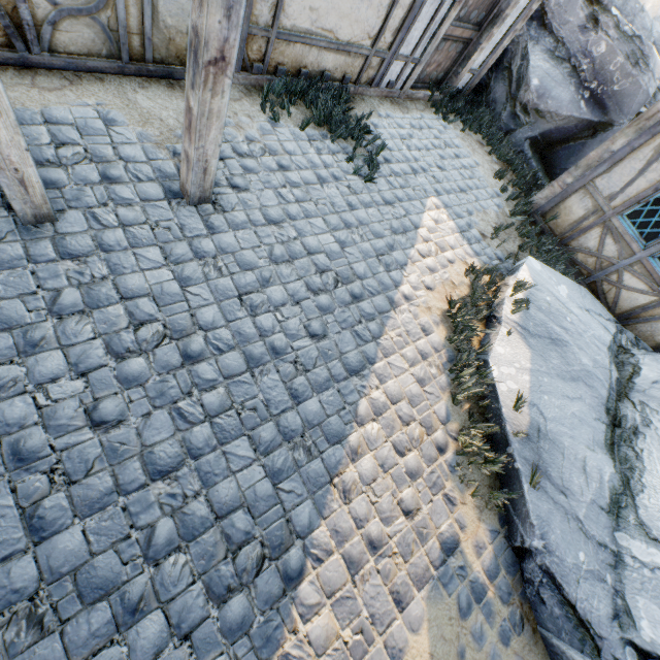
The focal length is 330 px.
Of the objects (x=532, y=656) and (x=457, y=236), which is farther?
(x=457, y=236)

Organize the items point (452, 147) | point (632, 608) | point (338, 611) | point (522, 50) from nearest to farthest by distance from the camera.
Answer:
1. point (338, 611)
2. point (632, 608)
3. point (452, 147)
4. point (522, 50)

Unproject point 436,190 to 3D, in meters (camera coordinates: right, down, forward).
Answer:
(1.85, -2.42, 5.71)

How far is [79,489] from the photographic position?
90.4 inches

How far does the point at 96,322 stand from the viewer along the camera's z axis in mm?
2732

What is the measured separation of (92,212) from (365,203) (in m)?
3.29

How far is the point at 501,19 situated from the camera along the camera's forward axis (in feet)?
19.1

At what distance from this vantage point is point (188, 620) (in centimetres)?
228

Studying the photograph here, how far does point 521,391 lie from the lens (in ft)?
13.8

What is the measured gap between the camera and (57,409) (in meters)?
2.41

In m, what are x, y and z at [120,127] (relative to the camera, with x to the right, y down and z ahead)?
(-2.24, -2.17, 3.53)

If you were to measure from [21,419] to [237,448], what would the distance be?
1.51 meters

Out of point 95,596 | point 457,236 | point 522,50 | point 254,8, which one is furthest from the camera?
point 522,50

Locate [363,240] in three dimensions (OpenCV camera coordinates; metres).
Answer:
(0.45, -1.20, 4.45)

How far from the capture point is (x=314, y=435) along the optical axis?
10.3 feet

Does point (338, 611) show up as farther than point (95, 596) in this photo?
Yes

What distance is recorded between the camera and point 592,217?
597 cm

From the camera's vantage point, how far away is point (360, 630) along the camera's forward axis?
2691 mm

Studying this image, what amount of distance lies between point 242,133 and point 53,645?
16.4ft

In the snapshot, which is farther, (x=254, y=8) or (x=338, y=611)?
(x=254, y=8)

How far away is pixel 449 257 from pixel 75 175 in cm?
472

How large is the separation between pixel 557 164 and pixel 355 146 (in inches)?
218

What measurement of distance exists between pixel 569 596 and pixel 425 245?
435 cm
